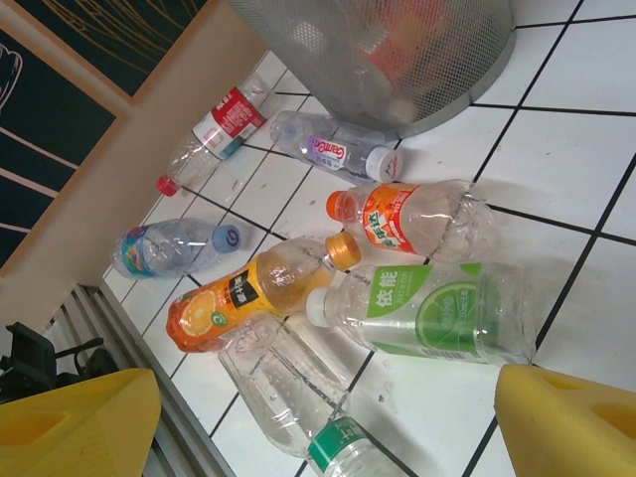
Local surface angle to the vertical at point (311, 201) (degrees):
90°
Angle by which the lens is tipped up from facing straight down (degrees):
46°
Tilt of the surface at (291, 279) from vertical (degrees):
34°
